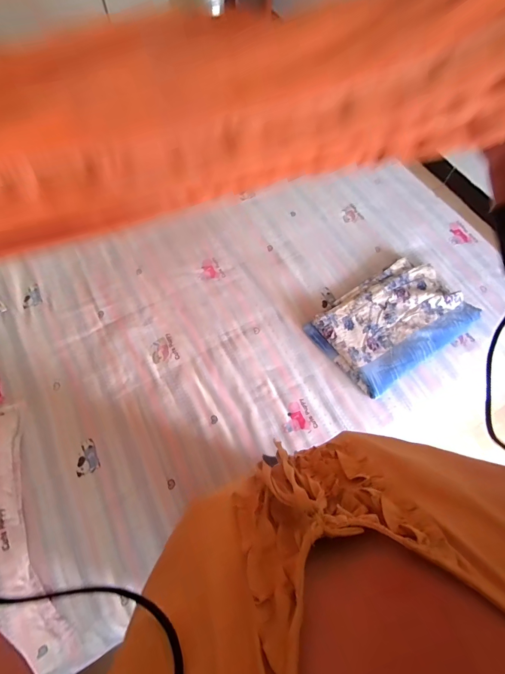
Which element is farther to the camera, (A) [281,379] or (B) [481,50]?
(A) [281,379]

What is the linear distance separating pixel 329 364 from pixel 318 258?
436 mm

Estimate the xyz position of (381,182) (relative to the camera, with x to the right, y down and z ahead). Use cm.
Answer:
(56.7, -68.3, 142.9)

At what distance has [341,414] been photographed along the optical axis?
101.1cm

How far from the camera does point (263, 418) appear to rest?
99.4 cm

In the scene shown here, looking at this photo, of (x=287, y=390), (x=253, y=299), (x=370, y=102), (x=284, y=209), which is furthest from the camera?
(x=284, y=209)

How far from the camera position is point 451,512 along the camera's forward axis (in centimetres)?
21.5

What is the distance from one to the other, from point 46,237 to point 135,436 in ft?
2.823

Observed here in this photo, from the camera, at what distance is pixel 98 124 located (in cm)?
20.2

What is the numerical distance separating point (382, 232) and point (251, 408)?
917 millimetres

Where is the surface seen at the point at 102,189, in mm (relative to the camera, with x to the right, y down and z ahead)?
(-100, -98, 216)

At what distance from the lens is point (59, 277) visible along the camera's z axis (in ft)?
3.884

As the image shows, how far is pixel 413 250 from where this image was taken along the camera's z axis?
1288mm

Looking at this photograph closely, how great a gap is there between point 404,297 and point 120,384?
992 millimetres

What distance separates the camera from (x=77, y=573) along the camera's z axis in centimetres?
82.5

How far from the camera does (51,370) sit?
3.441ft

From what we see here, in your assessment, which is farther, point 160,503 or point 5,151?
point 160,503

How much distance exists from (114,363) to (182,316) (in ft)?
0.877

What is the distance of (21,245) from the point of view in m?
0.214

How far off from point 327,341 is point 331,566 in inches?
35.21

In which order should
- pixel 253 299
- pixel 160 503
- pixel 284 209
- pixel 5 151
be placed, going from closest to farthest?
pixel 5 151 < pixel 160 503 < pixel 253 299 < pixel 284 209

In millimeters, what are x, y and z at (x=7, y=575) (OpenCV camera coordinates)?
(-565, 550, 746)

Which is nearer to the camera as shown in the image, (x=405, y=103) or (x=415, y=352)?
(x=405, y=103)
